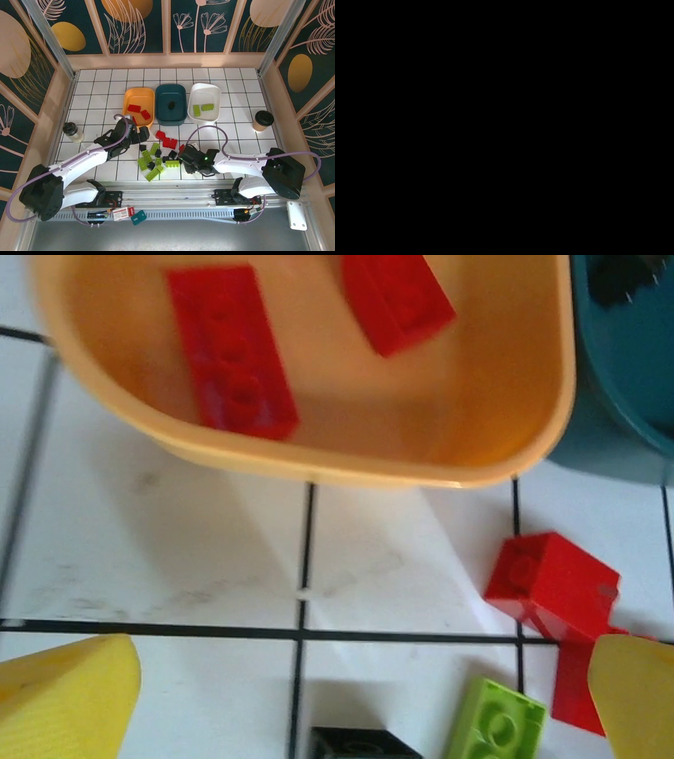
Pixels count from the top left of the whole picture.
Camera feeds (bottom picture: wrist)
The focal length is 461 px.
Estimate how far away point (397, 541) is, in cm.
19.5
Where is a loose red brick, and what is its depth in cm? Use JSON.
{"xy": [552, 583], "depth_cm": 17.9}
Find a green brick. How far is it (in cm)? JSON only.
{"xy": [492, 725], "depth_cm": 18.0}
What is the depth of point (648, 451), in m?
0.170
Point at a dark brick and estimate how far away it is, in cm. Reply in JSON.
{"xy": [365, 748], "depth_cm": 15.1}
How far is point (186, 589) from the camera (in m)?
0.165
